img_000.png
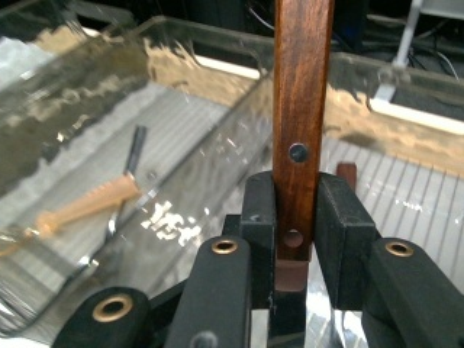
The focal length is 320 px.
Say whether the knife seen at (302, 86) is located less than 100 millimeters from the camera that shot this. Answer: Yes.
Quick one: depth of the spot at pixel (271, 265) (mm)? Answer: 72 millimeters.
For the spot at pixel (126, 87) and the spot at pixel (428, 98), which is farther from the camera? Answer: The spot at pixel (126, 87).
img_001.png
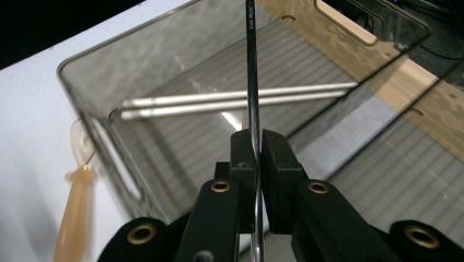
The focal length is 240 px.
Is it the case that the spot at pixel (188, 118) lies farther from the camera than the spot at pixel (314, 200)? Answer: Yes.
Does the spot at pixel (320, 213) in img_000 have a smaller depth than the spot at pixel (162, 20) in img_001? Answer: Yes.
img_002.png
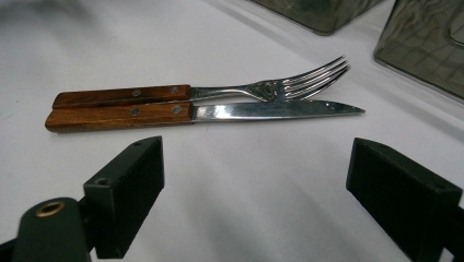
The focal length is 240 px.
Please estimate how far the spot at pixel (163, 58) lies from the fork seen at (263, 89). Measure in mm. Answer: 94 millimeters.
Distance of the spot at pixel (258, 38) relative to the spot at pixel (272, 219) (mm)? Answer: 150 millimeters.
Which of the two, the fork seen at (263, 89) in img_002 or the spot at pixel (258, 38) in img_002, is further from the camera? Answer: The spot at pixel (258, 38) in img_002.
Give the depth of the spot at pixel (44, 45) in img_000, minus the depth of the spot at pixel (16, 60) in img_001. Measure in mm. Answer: 130 millimeters.
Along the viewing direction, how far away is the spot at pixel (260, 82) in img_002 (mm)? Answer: 164 millimeters.
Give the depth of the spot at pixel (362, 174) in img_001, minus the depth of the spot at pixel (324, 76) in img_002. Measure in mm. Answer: 52 millimeters.
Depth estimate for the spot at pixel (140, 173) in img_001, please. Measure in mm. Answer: 219 millimeters.
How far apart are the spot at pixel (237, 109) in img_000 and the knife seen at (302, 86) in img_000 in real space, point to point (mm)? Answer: 144 millimeters.
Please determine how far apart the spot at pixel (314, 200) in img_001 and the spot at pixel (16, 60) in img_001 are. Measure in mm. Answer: 385 millimeters.
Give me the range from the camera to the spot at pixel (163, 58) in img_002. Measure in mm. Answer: 199 millimeters.
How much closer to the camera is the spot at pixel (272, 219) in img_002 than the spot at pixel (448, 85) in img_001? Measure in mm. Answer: 88 millimeters.
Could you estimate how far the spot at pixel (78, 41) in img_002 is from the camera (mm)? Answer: 231 millimeters.
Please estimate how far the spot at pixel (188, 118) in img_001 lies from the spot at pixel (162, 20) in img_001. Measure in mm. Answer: 92 millimeters.
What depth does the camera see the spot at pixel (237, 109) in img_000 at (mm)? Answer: 220 millimeters.
